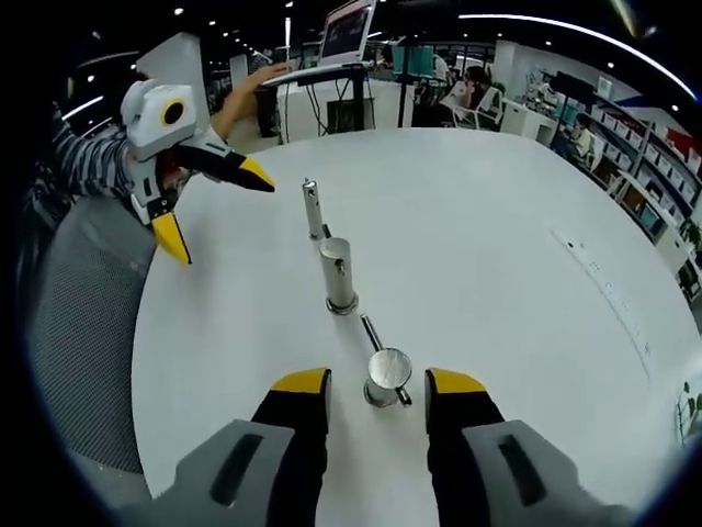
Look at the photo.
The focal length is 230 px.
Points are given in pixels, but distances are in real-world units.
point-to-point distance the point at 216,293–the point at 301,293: 9.2 cm
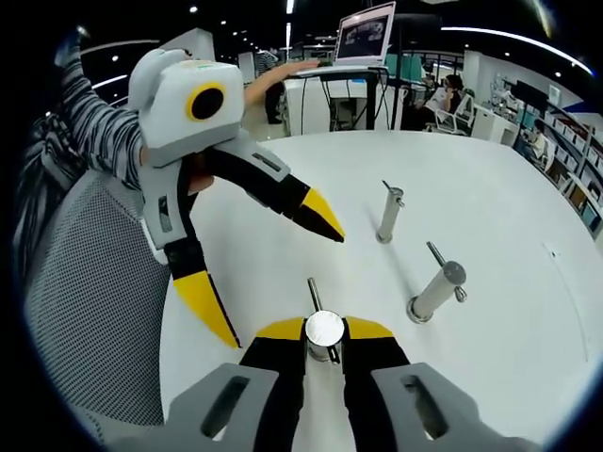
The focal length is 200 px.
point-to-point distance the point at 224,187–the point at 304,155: 15.9 cm
